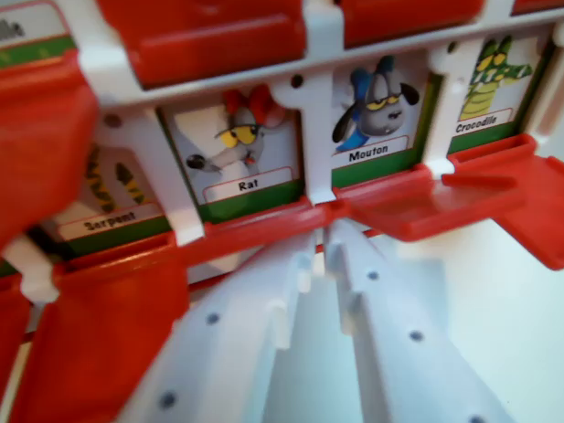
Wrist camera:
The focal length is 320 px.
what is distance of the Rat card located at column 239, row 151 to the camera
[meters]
About 0.068m from the camera.
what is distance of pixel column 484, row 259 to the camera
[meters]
About 0.104m from the camera.
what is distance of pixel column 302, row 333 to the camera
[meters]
About 0.097m from the camera.
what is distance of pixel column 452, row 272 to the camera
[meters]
About 0.103m from the camera.
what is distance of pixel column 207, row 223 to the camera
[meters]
About 0.074m from the camera.
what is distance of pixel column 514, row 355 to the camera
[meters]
About 0.104m from the camera.
